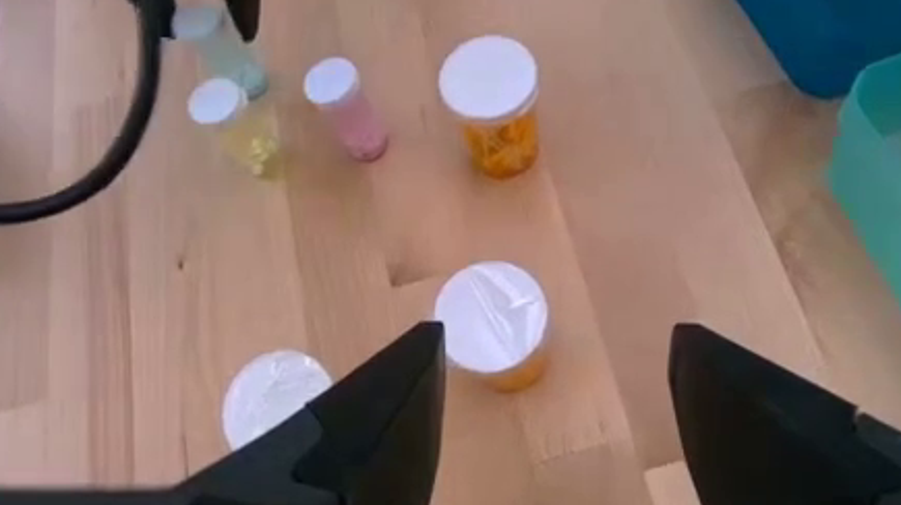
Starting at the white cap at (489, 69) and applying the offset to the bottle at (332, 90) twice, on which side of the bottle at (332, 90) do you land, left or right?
Left.
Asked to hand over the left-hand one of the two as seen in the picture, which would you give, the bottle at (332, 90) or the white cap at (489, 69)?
The bottle.
